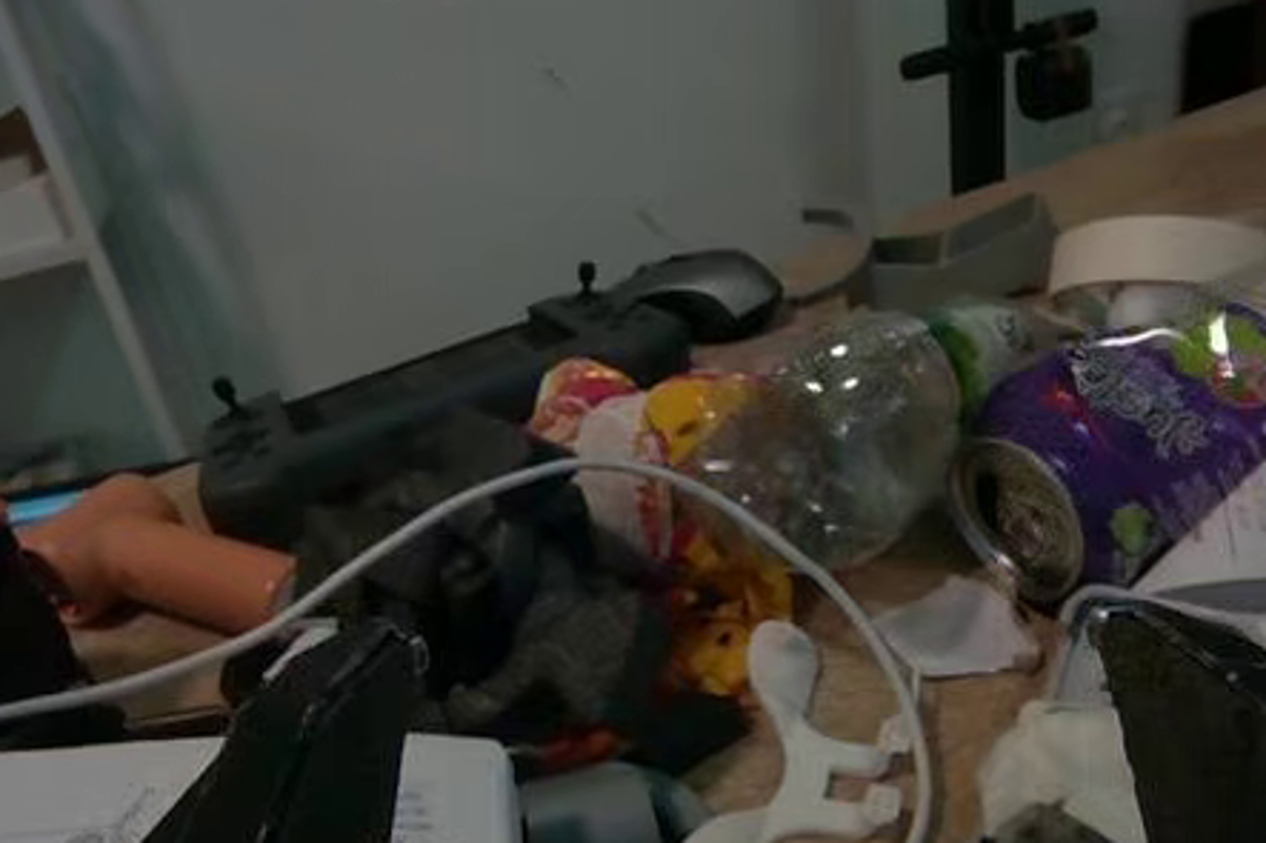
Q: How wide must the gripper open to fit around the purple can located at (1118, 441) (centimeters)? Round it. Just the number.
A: 6
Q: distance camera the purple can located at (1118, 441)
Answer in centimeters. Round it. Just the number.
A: 31
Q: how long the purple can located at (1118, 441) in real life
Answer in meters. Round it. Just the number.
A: 0.10
